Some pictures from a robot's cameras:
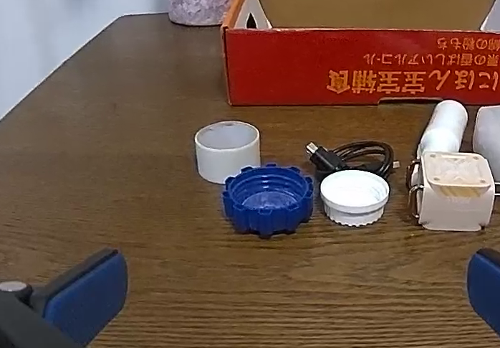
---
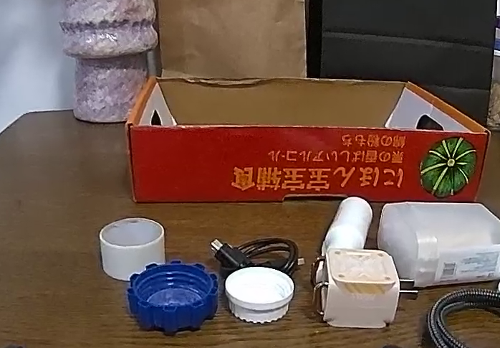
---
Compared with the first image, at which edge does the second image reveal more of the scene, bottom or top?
Top.
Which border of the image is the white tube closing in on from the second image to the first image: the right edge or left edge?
Right edge.
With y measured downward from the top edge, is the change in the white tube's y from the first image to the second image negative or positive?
Positive.
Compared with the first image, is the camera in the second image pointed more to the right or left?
Right.
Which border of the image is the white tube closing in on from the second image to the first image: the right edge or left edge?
Right edge.
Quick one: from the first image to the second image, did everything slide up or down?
Down.
